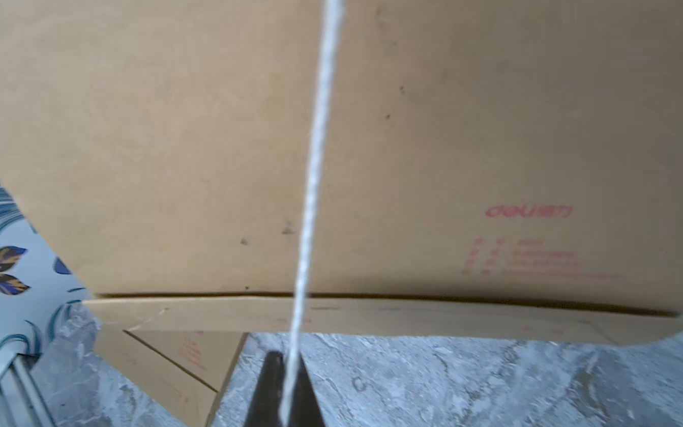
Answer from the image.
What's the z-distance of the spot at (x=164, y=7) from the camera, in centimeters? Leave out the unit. 6.3
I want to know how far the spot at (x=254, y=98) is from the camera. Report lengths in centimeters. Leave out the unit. 7.9
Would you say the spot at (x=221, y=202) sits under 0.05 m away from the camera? no
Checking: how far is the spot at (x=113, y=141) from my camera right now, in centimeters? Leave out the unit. 8.3
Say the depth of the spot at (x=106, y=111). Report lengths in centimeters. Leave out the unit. 7.7
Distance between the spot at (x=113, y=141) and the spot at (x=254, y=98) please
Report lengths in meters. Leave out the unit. 0.042
